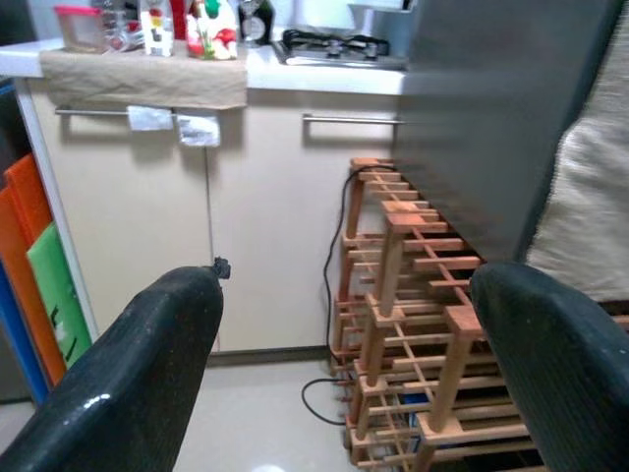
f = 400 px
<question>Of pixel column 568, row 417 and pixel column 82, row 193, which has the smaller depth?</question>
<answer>Pixel column 568, row 417</answer>
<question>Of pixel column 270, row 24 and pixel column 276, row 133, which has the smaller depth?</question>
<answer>Pixel column 276, row 133</answer>
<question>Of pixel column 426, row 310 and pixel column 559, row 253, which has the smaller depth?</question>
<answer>Pixel column 559, row 253</answer>
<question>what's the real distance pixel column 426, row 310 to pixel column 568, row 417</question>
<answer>652mm</answer>
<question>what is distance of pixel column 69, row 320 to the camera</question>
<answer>874mm</answer>
